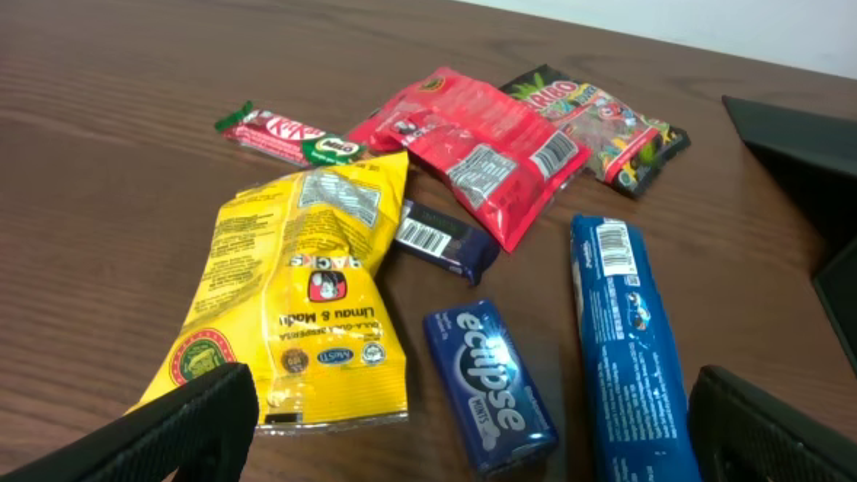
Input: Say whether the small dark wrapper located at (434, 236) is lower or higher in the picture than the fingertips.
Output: Higher.
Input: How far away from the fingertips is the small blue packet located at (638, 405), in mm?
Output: Approximately 137 mm.
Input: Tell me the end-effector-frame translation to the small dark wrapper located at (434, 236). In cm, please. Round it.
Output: 2 cm left; 6 cm down; 18 cm forward.
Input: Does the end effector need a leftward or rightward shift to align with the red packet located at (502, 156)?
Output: Right.
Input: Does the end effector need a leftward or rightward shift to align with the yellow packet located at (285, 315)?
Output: Left.
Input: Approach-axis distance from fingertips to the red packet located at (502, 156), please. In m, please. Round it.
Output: Approximately 0.23 m.
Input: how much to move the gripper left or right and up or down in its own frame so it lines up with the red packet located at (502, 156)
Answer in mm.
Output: 22 mm right; 27 mm down.
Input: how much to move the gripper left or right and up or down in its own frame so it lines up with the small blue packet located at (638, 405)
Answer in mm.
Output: 73 mm right; 88 mm down.
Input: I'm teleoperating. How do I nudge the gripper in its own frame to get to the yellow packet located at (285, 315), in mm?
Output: 78 mm left; 53 mm down; 93 mm forward.
